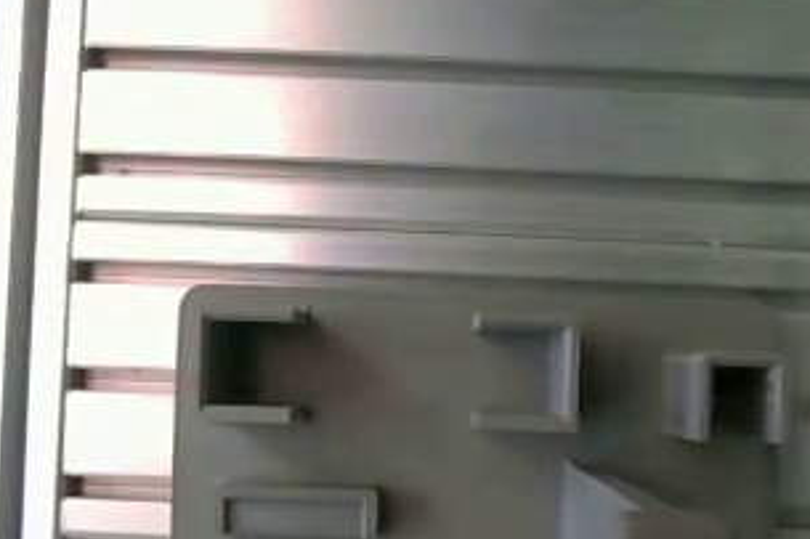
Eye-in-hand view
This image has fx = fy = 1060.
Length of the low grey bracket near (713, 394)? A rough figure will do. Reply in plain English. That's around 4 cm.
How far is the low grey bracket near (713, 394) from me, looking through this camera? A rough figure will do. Reply in plain English. Around 37 cm.
